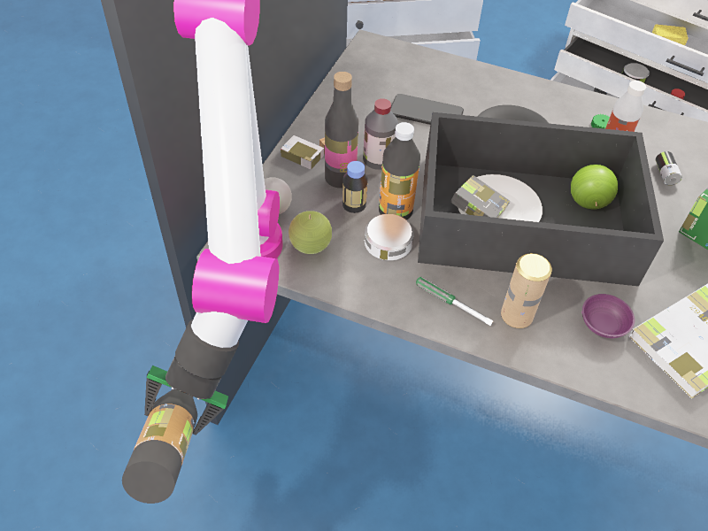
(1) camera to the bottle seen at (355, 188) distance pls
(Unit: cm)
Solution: 130 cm.
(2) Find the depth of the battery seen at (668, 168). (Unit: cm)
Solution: About 141 cm from the camera.
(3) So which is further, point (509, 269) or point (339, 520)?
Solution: The more distant is point (339, 520).
